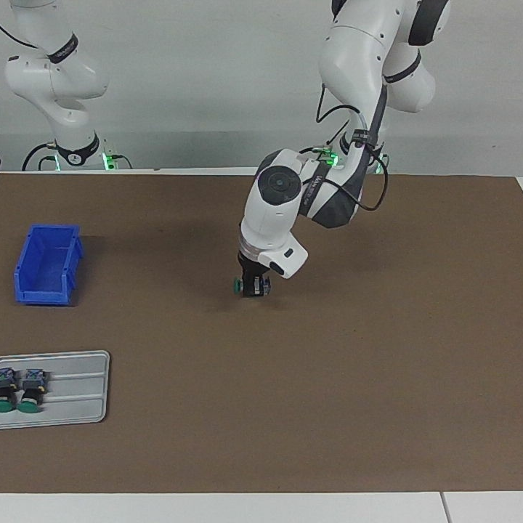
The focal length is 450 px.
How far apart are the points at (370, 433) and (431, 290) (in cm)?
37.8
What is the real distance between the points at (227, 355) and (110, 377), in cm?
24.2
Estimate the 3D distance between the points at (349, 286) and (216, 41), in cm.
103.2
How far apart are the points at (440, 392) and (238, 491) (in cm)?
44.6
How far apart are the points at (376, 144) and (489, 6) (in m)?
1.198
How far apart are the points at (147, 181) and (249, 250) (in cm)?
53.3
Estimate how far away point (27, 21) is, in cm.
96.6
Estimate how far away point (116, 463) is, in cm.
80.8
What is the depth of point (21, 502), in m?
0.770
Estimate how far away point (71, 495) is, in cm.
77.5
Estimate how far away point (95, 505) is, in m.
0.770
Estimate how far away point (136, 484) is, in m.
0.787
